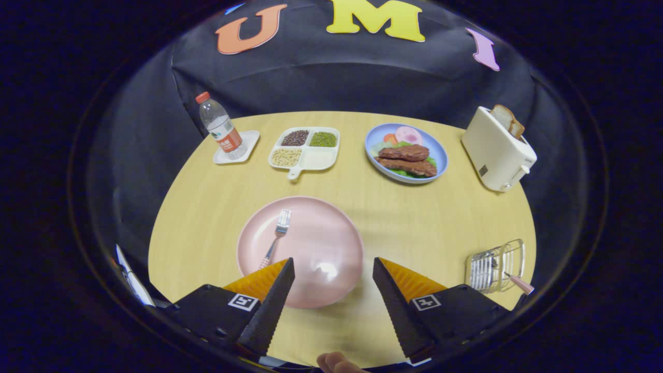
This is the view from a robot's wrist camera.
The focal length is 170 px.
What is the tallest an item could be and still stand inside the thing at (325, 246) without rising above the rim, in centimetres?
1.9 centimetres.
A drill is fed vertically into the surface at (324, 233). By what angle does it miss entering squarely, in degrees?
3°.
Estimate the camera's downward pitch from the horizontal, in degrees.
57°.
